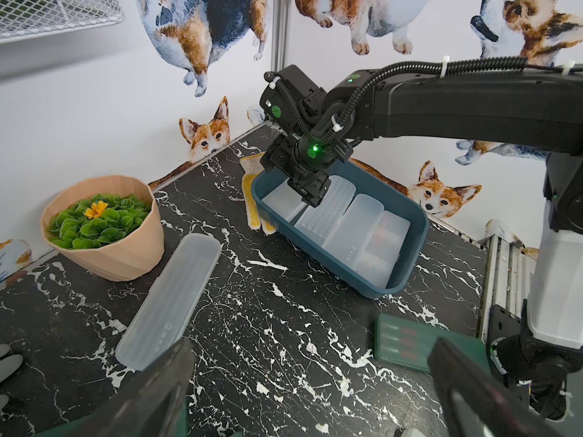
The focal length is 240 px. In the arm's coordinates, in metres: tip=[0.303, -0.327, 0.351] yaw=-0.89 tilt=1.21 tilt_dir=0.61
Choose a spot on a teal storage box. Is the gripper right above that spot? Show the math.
Teal storage box: at (323, 252)
Spot straight below the gripper: (271, 420)
Offset right in the picture ≈ 0.066 m
Offset up in the picture ≈ 0.221 m
Picture right, in the arm's axes = (cos(yaw), sin(yaw)) = (cos(-0.89), sin(-0.89)) = (0.629, -0.777)
Picture up, in the arm's axes = (-sin(yaw), cos(yaw)) = (0.777, 0.629)
Move = offset right · picture right + offset up · picture up = 0.066 · (0.629, -0.777) + 0.221 · (0.777, 0.629) = (0.213, 0.088) m
New position = tip + move = (0.303, -0.327) + (0.213, 0.088) = (0.516, -0.239) m
Length of the move = √(0.213² + 0.088²) = 0.230 m
Lined up (within 0.02 m)? 0.230 ≥ 0.02, so no
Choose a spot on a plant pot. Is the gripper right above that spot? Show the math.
Plant pot: at (123, 260)
Spot straight below the gripper: (271, 420)
Offset right in the picture ≈ -0.240 m
Offset up in the picture ≈ 0.167 m
Picture right, in the arm's axes = (cos(yaw), sin(yaw)) = (cos(-0.89), sin(-0.89)) = (0.629, -0.777)
Picture up, in the arm's axes = (-sin(yaw), cos(yaw)) = (0.777, 0.629)
Move = offset right · picture right + offset up · picture up = -0.240 · (0.629, -0.777) + 0.167 · (0.777, 0.629) = (-0.021, 0.292) m
New position = tip + move = (0.303, -0.327) + (-0.021, 0.292) = (0.282, -0.035) m
Length of the move = √((-0.021)² + 0.292²) = 0.293 m
Lined up (within 0.02 m)? 0.293 ≥ 0.02, so no
